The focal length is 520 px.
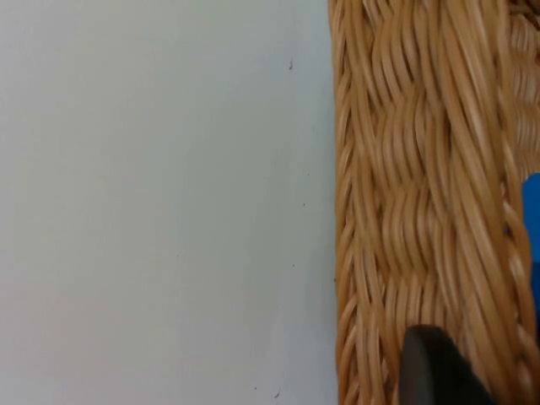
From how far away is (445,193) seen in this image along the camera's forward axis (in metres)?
0.131

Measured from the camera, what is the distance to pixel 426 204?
14.2 cm

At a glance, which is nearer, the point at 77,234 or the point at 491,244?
the point at 491,244

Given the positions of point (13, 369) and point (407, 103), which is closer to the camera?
point (407, 103)

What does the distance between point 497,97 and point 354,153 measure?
55 mm

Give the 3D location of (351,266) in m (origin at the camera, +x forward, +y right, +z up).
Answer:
(0.168, 0.026, -0.018)

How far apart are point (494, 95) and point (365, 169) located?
1.96 inches

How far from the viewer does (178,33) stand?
0.254 metres

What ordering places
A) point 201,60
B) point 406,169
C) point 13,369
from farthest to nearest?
1. point 201,60
2. point 13,369
3. point 406,169

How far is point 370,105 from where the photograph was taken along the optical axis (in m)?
0.172

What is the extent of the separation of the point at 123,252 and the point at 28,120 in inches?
2.62

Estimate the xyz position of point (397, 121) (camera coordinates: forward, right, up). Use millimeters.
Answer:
(157, 38, 28)

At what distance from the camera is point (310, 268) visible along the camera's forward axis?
28.8cm

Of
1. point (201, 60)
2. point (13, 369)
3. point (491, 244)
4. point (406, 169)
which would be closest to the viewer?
point (491, 244)

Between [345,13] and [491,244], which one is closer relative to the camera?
[491,244]

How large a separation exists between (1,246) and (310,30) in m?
0.206

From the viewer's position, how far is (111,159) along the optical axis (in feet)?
0.752

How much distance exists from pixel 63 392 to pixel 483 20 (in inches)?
7.77

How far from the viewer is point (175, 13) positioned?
0.254 meters

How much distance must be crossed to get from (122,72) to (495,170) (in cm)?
17.5

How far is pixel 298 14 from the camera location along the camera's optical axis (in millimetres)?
304

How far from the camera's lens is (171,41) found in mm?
252

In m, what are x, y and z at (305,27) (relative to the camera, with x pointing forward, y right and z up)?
(0.307, 0.020, 0.109)
